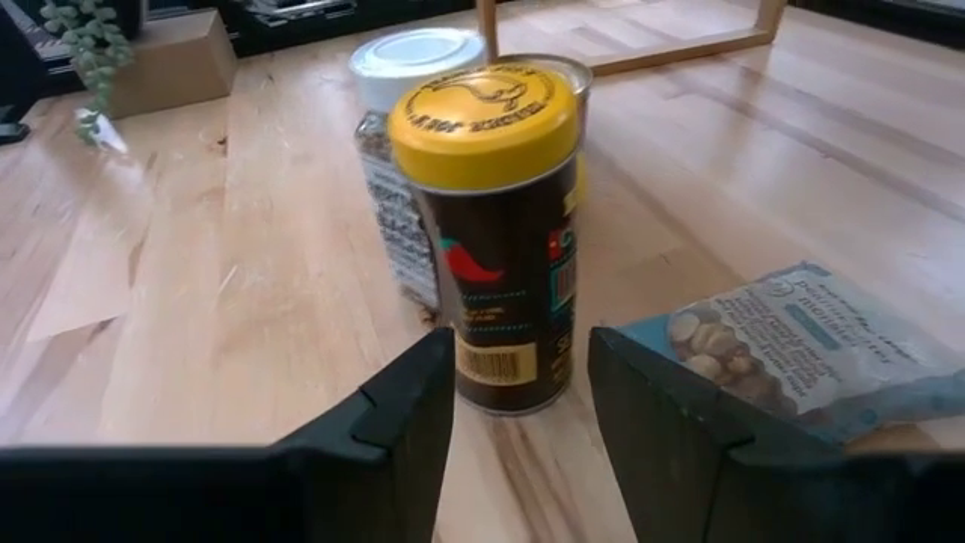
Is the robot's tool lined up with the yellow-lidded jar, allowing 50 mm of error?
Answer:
yes
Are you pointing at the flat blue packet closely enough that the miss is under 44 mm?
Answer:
no
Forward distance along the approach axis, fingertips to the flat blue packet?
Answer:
41 mm
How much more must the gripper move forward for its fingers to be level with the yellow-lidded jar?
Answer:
21 mm
